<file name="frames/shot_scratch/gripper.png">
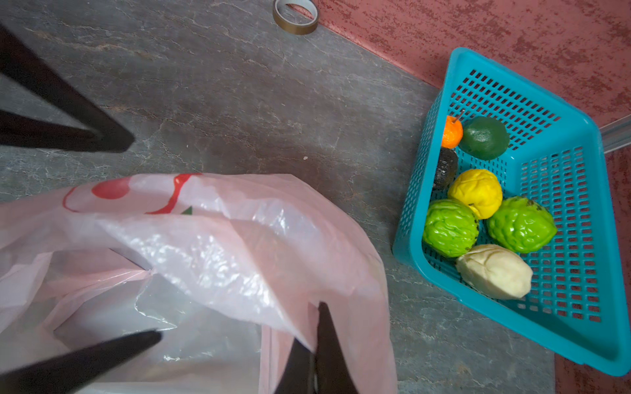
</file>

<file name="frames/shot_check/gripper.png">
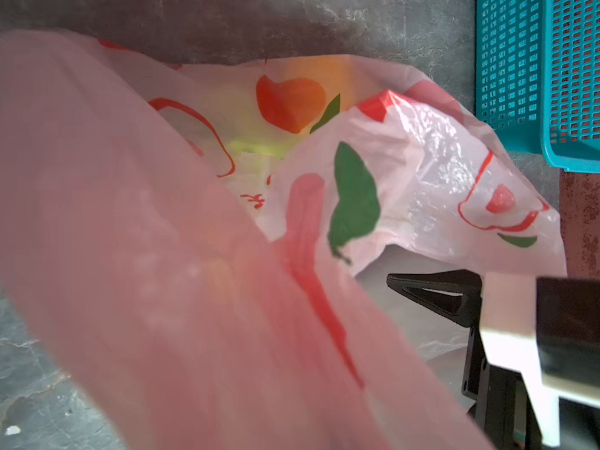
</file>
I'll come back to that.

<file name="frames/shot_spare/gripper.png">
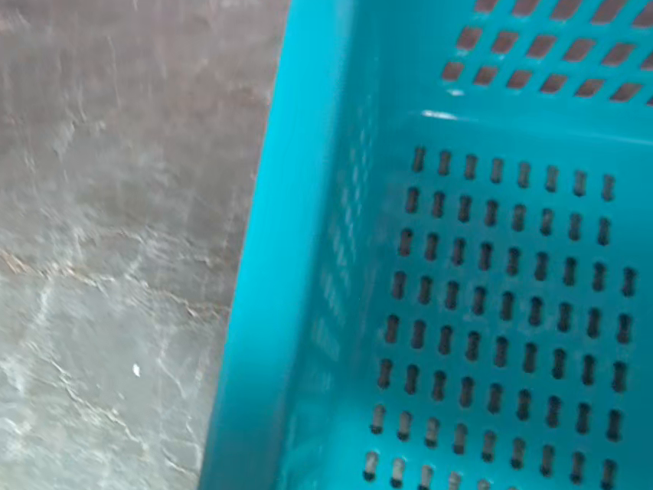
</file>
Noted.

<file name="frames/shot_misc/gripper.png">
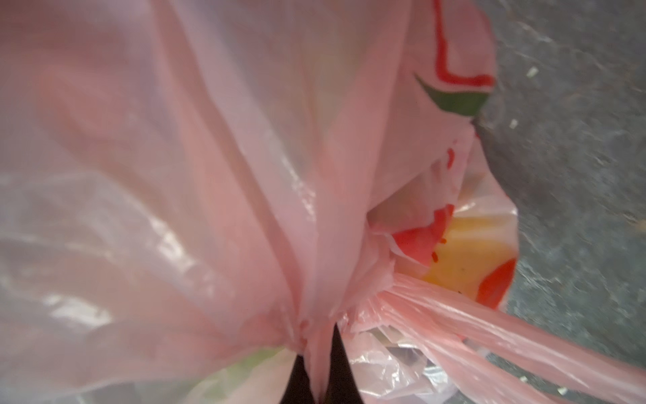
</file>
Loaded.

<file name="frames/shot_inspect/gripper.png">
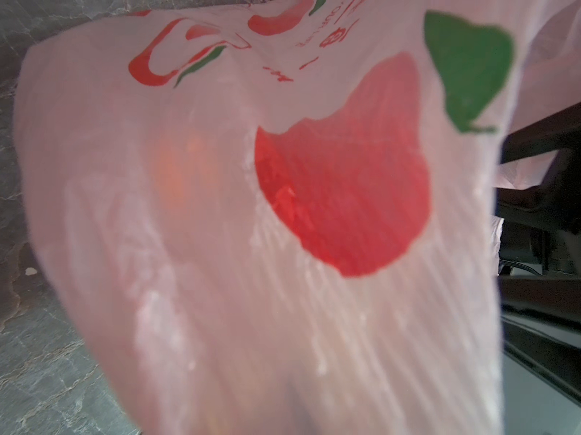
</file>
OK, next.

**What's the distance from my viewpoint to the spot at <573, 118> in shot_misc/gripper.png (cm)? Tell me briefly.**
Estimated at 15.2 cm.

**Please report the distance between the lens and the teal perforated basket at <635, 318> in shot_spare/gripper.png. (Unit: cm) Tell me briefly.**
Roughly 21.2 cm from the viewpoint.

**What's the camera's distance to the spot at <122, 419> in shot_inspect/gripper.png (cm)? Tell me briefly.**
19.9 cm, roughly.

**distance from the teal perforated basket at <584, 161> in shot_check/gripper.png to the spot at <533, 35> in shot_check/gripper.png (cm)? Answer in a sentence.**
It comes to 16.0 cm.

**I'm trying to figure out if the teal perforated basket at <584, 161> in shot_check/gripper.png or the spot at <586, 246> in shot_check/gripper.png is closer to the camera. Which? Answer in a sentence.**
That's the teal perforated basket at <584, 161> in shot_check/gripper.png.

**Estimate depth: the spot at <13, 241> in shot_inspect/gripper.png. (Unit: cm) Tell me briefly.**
Roughly 17.3 cm.

